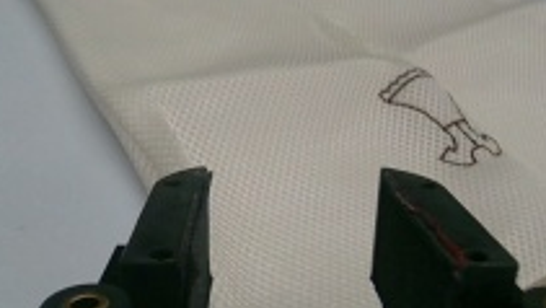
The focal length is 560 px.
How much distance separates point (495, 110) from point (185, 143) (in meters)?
0.207

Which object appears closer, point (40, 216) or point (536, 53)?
point (40, 216)

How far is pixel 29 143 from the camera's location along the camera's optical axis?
10.61 inches

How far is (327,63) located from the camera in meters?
0.347

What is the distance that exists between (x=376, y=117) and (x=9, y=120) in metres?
0.200

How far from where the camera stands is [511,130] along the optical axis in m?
0.355

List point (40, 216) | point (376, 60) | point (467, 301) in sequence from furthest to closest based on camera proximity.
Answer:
point (376, 60) > point (40, 216) > point (467, 301)

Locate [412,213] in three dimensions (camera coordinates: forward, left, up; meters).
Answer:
(0.089, -0.022, -0.009)

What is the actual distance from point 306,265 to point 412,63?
0.612ft

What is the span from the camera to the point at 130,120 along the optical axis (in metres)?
0.278

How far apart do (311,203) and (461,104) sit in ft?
0.467

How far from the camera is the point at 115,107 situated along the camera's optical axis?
0.932 feet

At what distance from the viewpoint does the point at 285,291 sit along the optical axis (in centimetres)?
23.8

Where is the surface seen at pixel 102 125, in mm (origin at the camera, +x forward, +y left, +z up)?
(289, 89, 15)

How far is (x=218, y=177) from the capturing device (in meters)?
0.270

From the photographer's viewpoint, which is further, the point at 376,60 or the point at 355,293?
the point at 376,60

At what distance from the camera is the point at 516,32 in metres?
0.442

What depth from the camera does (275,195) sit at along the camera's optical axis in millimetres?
273

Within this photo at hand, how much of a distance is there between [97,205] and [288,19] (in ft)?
0.681

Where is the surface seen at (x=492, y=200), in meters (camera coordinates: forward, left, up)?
(0.302, -0.116, -0.025)

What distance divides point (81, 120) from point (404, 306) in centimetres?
23.6

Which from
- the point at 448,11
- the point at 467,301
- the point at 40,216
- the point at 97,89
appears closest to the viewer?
the point at 467,301

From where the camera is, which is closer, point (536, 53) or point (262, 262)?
point (262, 262)
